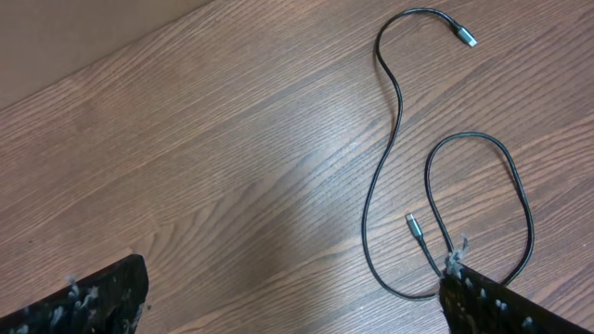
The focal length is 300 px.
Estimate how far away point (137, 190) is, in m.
0.403
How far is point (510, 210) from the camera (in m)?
0.379
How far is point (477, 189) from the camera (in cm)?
38.3
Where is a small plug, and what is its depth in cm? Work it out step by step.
Location: (465, 36)
Endpoints: (457, 28), (475, 45)
Apparent size = √((475 − 457)² + (45 − 28)²) = 25 px
Real size ≈ 3.3 cm
Distance from the camera = focal length × real size / apparent size = 300 × 3.3 / 25 = 39.6 cm
